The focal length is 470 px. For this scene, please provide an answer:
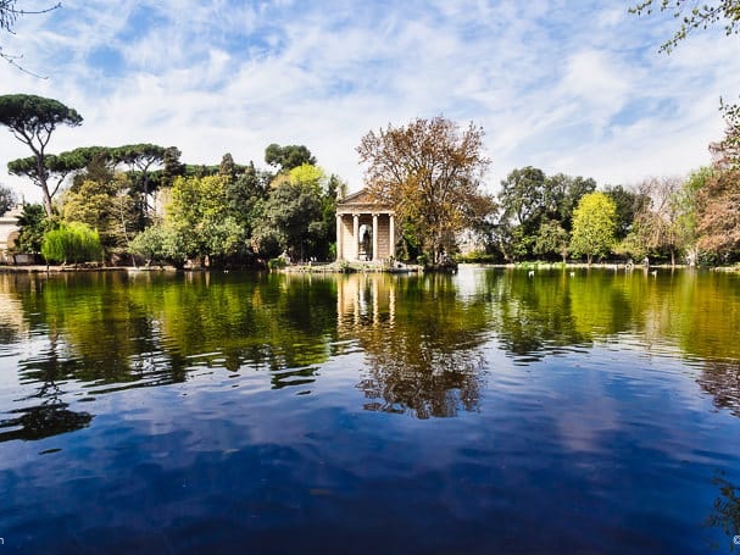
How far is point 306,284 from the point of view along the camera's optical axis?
36.9 metres

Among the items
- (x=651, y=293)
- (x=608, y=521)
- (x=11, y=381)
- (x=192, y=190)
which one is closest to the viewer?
(x=608, y=521)

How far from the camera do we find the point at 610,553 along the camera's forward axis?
3.93 m

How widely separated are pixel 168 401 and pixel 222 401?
945mm

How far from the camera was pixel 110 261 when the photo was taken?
70238mm

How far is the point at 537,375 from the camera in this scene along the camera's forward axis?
9.68 meters

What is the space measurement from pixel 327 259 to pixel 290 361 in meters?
59.9

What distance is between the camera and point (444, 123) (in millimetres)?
47078

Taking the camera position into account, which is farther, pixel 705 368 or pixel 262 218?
pixel 262 218

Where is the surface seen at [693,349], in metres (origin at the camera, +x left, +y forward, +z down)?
(-8.28, 12.02, 1.84)

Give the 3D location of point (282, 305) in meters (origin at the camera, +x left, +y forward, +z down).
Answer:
(4.16, 22.27, 1.32)

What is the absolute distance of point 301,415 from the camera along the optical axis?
7.37 metres

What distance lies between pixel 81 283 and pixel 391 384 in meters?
37.5

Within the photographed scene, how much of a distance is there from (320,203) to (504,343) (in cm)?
5620

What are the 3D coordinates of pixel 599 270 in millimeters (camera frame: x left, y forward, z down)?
(-31041, 63553, -1016)

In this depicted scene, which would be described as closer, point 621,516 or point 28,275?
point 621,516

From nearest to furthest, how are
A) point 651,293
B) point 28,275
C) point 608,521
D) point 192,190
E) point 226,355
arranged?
point 608,521 < point 226,355 < point 651,293 < point 28,275 < point 192,190

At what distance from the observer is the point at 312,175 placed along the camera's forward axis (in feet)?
258

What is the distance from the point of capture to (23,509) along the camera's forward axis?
15.5 ft

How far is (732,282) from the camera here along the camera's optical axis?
37025 mm

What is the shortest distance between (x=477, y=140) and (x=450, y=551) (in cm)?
4747

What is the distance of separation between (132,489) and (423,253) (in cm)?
6206
